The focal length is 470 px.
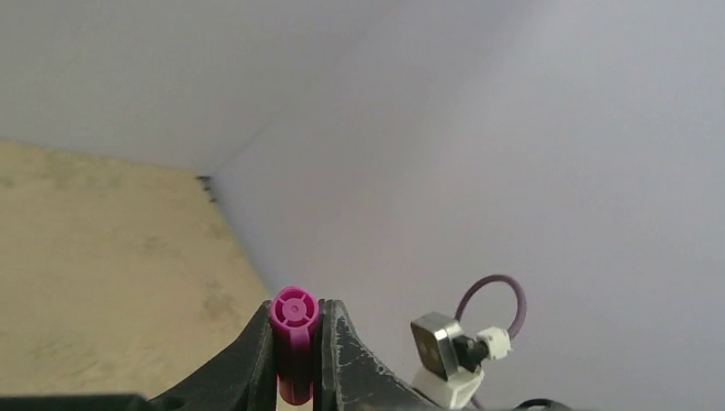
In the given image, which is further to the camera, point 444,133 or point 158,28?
point 444,133

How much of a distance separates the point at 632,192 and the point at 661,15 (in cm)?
26.2

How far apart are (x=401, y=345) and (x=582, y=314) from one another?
0.30 m

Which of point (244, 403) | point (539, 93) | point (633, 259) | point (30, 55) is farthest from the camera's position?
point (539, 93)

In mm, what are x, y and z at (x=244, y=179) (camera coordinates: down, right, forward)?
(-54, -249, 977)

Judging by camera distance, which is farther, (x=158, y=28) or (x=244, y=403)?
(x=158, y=28)

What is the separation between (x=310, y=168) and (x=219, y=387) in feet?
2.80

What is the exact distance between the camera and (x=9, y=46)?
48.9cm

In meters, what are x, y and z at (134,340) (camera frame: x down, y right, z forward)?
(0.166, -0.282, 0.557)

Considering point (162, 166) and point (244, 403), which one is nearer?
point (244, 403)

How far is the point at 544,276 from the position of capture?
30.23 inches

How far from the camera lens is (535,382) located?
0.76m

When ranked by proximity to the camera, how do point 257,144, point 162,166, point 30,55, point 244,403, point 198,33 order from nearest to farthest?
point 244,403 < point 30,55 < point 198,33 < point 162,166 < point 257,144

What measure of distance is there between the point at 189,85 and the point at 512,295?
61.2cm

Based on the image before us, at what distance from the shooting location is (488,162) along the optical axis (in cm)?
80.8

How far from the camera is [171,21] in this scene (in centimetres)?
59.4

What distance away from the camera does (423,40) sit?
33.78 inches

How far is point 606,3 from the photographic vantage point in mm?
759

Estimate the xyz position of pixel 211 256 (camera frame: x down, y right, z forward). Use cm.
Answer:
(8.9, -26.4, 80.4)

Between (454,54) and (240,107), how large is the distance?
1.273ft

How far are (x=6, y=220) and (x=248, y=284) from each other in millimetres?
411

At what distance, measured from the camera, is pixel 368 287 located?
0.87m

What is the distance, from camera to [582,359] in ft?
2.44
